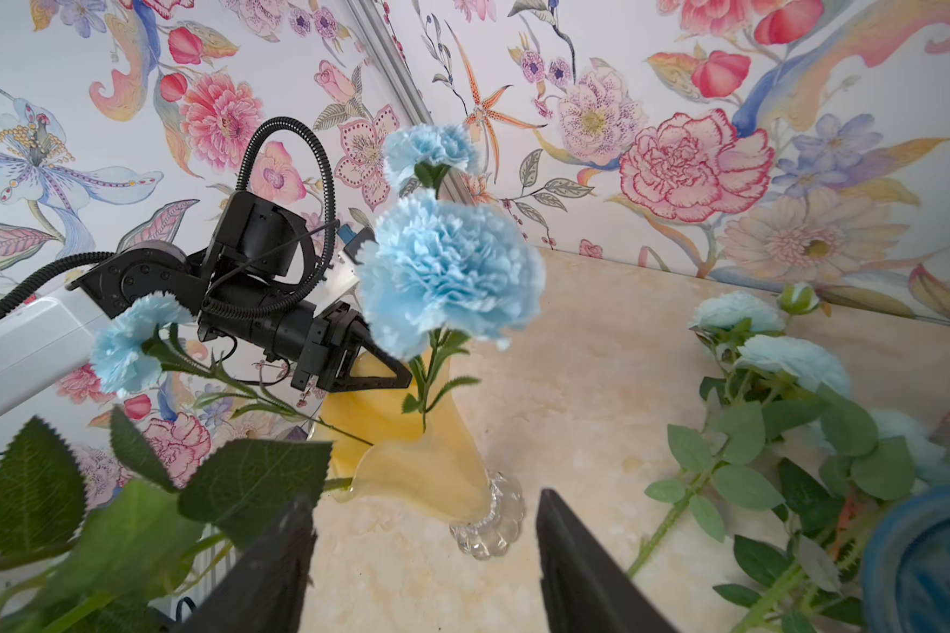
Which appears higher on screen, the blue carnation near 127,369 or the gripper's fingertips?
the blue carnation near 127,369
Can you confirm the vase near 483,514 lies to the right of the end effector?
yes
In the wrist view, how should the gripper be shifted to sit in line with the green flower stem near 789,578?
25.8cm to the right, 18.6cm down
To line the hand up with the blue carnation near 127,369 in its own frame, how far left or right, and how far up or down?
20.8cm to the left, 6.0cm down
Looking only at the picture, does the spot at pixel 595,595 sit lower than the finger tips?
yes
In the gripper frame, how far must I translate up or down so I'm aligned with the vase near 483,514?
25.6cm down
